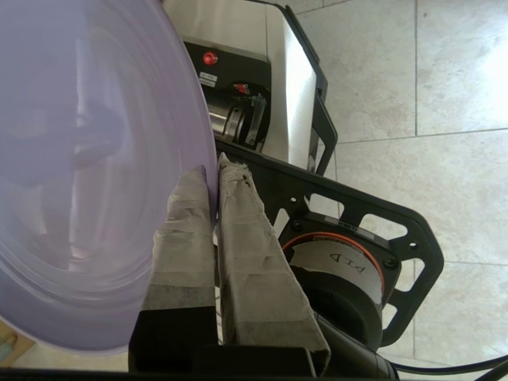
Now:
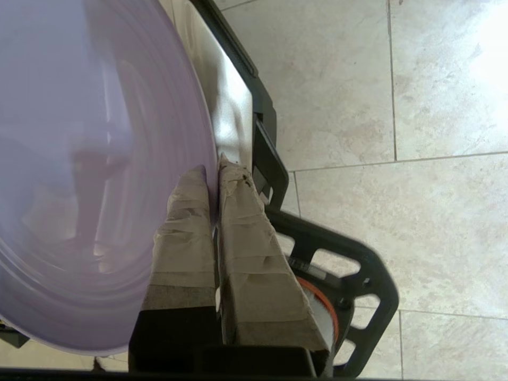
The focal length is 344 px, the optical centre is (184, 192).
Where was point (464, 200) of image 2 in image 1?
[468, 167]
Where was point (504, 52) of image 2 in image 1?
[501, 53]
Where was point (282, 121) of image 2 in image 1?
[327, 104]
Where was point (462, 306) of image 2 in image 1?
[465, 255]
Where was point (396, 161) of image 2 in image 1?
[417, 136]
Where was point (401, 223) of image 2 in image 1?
[418, 186]
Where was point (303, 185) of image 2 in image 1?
[340, 155]
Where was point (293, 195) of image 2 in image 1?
[332, 163]
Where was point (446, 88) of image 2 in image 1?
[457, 79]
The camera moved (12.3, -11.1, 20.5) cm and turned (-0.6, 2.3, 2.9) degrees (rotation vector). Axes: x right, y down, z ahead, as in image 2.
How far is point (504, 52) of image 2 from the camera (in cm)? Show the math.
Match in image 1: (501, 53)
Lens distortion: small
Without the rotation = (501, 53) rotated by (0.6, -2.3, -2.9) degrees = (471, 39)
Disparity in x = 471 − 504 = -33 px
Pixels from centre = 471 − 184 = 287 px
Depth = (focal length × move right − pixels from centre × move ahead) ÷ disparity = (344 × 12.3 − 287 × 20.5) ÷ (-33) = (4231.2 − 5883.5) ÷ (-33) = -1652.3 ÷ (-33) = 50.1 cm
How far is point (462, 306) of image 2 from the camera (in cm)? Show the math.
Match in image 1: (465, 255)
Lens distortion: small
Without the rotation = (465, 255) rotated by (0.6, -2.3, -2.9) degrees = (445, 236)
Disparity in y = 236 − 306 = -70 px
Pixels from centre = 236 − 192 = 44 px
Depth = (focal length × move down − pixels from centre × move ahead) ÷ disparity = (344 × (-11.1) − 44 × 20.5) ÷ (-70) = (-3818.4 − 902) ÷ (-70) = -4720.4 ÷ (-70) = 67.4 cm
